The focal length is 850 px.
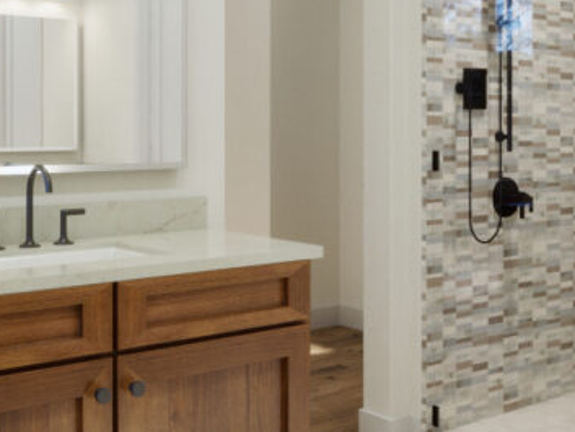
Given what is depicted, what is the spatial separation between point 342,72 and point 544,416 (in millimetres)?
2418

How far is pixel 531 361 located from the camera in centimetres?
393

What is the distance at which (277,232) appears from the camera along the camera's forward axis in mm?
5022

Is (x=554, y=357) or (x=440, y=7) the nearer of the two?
(x=440, y=7)

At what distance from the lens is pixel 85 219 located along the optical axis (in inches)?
105

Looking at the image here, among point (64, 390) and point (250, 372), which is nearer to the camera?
point (64, 390)

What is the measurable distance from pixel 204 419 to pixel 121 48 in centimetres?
120

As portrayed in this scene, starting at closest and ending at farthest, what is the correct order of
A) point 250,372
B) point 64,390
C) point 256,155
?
point 64,390, point 250,372, point 256,155

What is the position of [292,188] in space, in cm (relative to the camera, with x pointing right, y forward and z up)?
(3, 510, 17)

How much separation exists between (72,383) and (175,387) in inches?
11.7

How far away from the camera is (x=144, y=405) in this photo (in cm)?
217

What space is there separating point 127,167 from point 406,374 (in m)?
1.40

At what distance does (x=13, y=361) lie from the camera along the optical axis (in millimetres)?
1945

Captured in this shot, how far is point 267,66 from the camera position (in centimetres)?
492

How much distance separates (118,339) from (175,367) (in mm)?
187

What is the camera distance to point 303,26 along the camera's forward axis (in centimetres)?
508

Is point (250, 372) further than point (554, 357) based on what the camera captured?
No

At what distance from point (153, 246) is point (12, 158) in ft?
1.66

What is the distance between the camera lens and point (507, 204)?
3.64 meters

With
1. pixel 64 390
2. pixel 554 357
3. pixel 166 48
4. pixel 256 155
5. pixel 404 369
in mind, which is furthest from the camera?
pixel 256 155

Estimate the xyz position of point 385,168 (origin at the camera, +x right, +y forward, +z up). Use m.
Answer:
(0.37, 3.29, 0.18)

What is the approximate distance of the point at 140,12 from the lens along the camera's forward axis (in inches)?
108

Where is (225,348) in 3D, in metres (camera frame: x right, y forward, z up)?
(-0.17, 2.31, -0.35)
